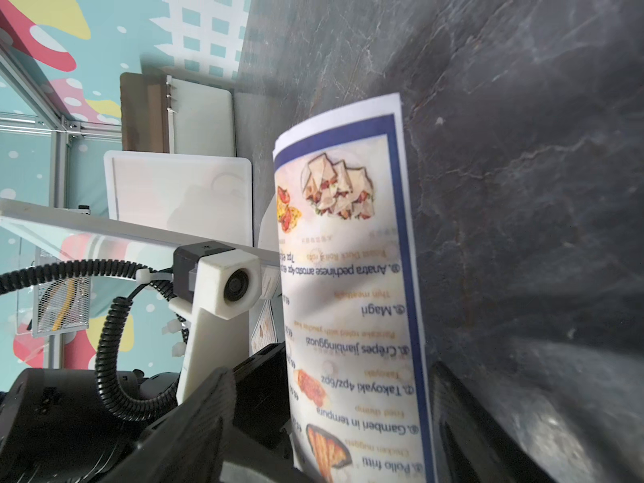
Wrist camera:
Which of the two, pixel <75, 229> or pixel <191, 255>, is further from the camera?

Looking at pixel <75, 229> and pixel <191, 255>, the one further back is pixel <75, 229>.

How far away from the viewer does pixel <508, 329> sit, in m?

Pixel <508, 329> has a depth from the camera of 0.095 metres.

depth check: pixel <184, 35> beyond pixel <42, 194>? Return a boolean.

false

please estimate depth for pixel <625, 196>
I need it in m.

The distance from the camera to pixel <625, 196> is 0.067 metres.

